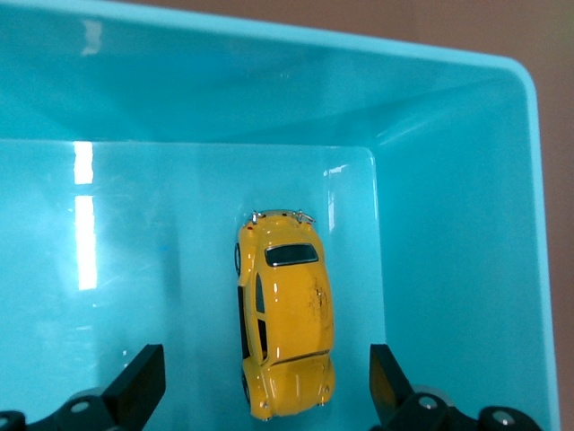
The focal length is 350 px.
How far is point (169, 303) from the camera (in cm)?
17.6
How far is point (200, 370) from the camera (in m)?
0.182
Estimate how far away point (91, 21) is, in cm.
8.6
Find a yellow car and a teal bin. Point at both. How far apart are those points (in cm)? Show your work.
Yellow car: at (285, 305), depth ≈ 15.8 cm
Teal bin: at (156, 125), depth ≈ 15.7 cm
Offset in the image plane ≈ 10.0 cm
Depth offset = 15.8 - 15.7 = 0.1 cm
Distance = √(offset in the image plane² + depth offset²) = √(10.0² + 0.1²) = 10.0 cm
